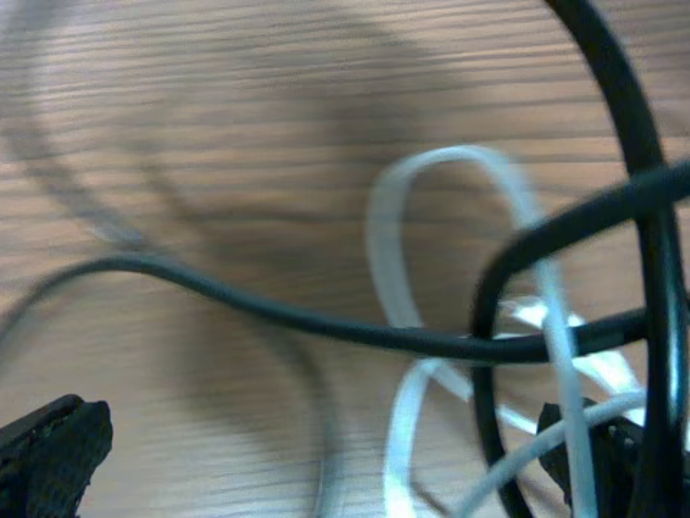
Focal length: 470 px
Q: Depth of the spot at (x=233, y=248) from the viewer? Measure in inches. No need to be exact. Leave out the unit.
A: 8
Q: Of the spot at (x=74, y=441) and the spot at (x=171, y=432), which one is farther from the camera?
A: spot at (x=171, y=432)
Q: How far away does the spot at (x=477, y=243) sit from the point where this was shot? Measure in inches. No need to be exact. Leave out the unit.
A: 8
